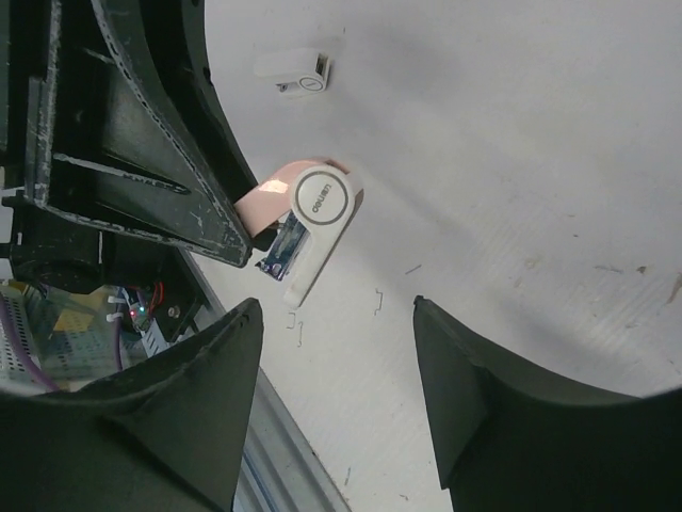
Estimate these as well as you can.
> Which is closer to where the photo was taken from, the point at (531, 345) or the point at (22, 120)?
the point at (22, 120)
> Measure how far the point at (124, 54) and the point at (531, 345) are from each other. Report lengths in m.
0.235m
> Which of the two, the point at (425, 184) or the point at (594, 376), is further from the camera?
the point at (425, 184)
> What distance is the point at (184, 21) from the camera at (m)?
0.173m
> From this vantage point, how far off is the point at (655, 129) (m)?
0.215m
